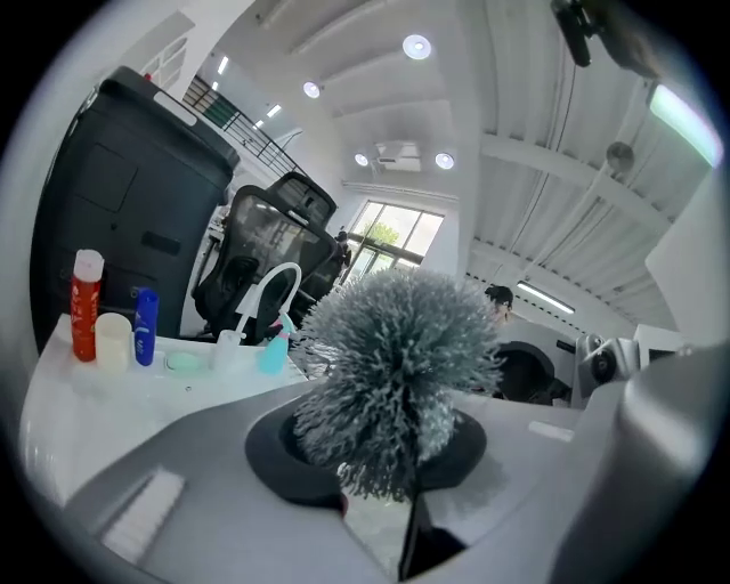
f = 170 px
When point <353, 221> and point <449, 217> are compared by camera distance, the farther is point <353, 221>.
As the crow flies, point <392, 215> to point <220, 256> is 6.1 metres.
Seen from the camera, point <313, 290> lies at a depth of 1.6 metres.
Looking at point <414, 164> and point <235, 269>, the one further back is point <414, 164>.
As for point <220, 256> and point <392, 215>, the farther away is point <392, 215>.
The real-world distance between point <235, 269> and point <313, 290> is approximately 0.9 metres.
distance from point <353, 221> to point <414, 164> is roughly 2.9 metres
